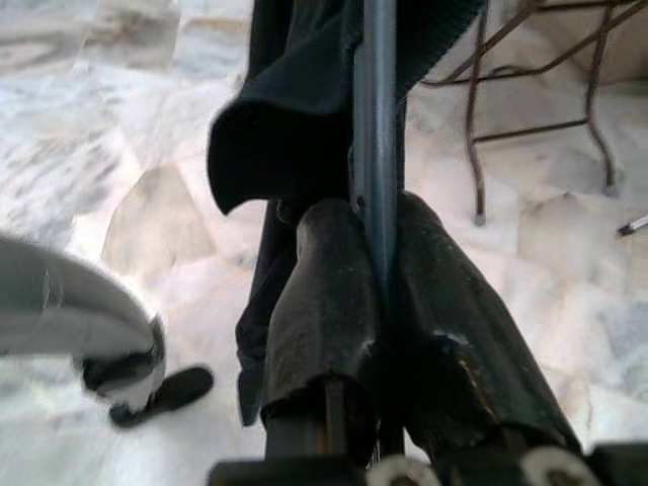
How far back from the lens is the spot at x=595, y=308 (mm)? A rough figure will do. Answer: 946 millimeters.
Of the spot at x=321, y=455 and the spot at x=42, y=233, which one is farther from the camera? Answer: The spot at x=42, y=233.
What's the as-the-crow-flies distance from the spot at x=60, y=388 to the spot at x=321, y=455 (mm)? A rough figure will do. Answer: 933 millimeters.
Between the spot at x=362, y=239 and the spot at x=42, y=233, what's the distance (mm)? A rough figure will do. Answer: 1137 millimeters.
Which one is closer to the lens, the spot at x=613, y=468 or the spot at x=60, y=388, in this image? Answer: The spot at x=613, y=468.
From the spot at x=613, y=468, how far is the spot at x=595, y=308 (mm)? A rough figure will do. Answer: 1072 millimeters.
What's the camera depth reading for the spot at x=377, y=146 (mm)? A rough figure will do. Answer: 69 millimeters.
